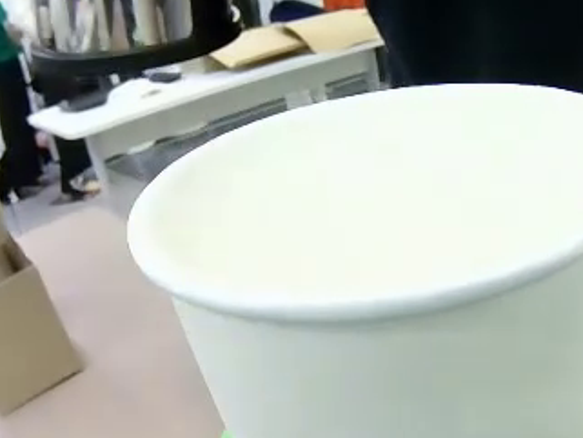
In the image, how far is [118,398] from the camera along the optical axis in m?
0.445

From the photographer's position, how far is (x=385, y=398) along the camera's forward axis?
2.80 inches

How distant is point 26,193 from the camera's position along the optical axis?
172.42 inches

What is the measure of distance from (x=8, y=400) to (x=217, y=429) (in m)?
0.182

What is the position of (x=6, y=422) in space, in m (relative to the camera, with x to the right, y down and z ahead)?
(-0.216, 0.145, 0.446)

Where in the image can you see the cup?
(404, 318)

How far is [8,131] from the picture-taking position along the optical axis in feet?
13.740

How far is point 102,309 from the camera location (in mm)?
579

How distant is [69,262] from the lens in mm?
708

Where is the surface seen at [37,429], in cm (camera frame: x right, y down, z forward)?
(-18.3, 14.3, 42.8)

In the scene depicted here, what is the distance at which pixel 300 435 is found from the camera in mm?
79

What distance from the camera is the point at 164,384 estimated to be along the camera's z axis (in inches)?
17.57

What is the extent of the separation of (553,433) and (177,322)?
46.8 centimetres
